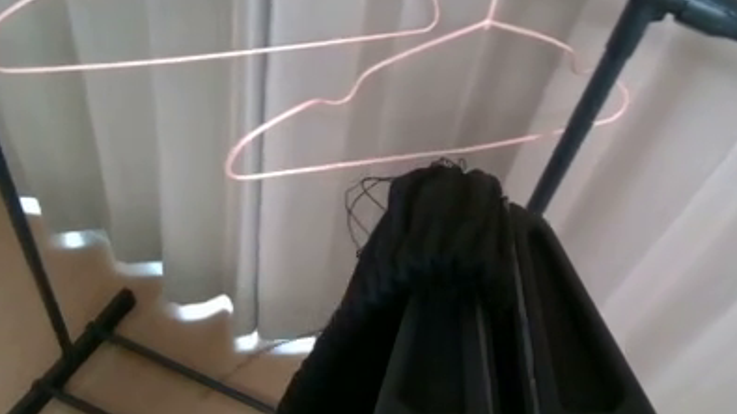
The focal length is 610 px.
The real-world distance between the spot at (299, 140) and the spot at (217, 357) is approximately 0.686 metres.
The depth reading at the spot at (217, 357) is 1.464 metres.
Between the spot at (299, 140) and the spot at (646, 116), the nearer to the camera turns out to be the spot at (646, 116).
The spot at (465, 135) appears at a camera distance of 0.907 metres.
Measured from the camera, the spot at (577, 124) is 0.507 metres away.
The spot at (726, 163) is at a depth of 0.718 metres.
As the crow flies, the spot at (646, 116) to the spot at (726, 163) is 0.116 metres.
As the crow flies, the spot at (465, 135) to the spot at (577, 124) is 0.402 metres.
